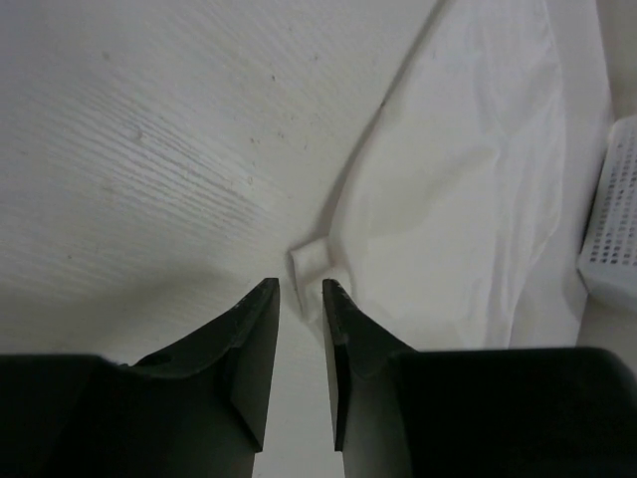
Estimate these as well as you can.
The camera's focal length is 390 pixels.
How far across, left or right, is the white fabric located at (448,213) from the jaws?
10.9 cm right
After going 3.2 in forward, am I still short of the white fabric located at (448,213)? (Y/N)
Y
